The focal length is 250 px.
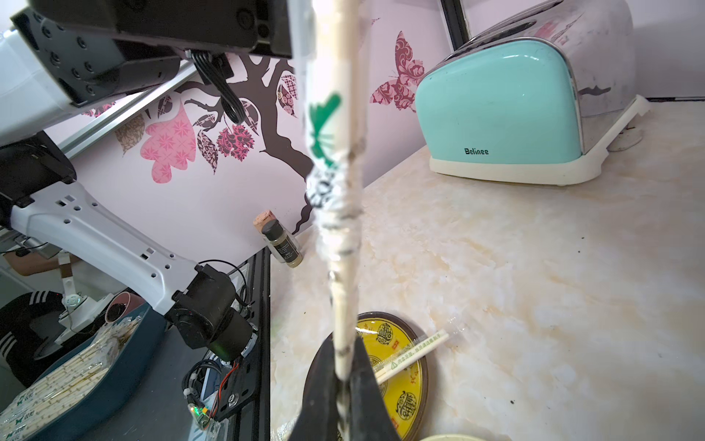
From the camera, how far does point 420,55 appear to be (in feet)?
2.185

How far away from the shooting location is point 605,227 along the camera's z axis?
0.277 meters

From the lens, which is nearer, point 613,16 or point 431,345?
point 431,345

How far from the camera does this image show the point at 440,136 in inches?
18.25

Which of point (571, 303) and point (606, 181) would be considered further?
point (606, 181)

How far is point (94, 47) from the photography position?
0.537ft

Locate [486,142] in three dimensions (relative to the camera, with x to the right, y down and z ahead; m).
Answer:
(0.225, -0.103, 0.387)

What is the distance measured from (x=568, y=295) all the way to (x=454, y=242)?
0.476 ft

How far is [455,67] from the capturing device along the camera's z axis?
1.219 feet

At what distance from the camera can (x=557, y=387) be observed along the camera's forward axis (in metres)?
0.203

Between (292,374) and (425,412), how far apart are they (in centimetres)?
19.0

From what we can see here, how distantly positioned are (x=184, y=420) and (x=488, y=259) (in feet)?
1.635

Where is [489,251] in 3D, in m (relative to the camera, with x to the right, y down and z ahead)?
(0.196, 0.050, 0.332)

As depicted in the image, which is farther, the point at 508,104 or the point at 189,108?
the point at 189,108

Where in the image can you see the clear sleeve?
(324, 191)

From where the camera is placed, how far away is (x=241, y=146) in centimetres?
62.5

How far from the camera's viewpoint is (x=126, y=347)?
510 mm

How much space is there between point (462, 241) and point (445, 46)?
567mm
